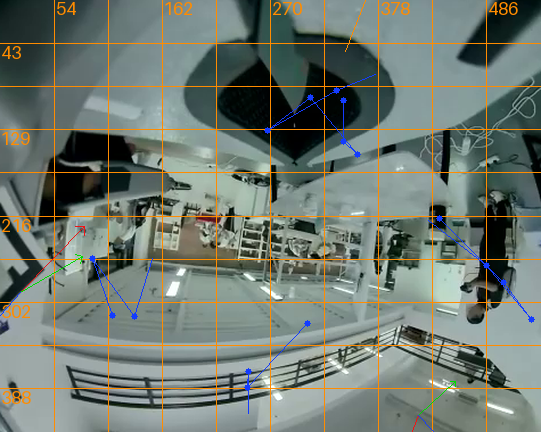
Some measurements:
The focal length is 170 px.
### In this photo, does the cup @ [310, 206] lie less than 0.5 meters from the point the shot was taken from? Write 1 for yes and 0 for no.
0

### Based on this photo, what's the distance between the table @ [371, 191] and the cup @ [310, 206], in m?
0.29

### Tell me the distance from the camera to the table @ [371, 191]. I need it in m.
0.67

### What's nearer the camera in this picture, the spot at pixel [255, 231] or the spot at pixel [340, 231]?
spot at pixel [340, 231]

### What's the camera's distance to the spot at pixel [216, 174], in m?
3.35

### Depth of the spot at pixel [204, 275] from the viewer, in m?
6.09

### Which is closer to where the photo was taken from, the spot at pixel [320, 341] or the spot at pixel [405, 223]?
spot at pixel [320, 341]

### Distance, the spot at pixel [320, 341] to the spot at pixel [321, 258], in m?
1.58

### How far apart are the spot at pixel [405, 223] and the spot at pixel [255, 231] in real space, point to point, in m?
4.68

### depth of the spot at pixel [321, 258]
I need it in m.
3.01

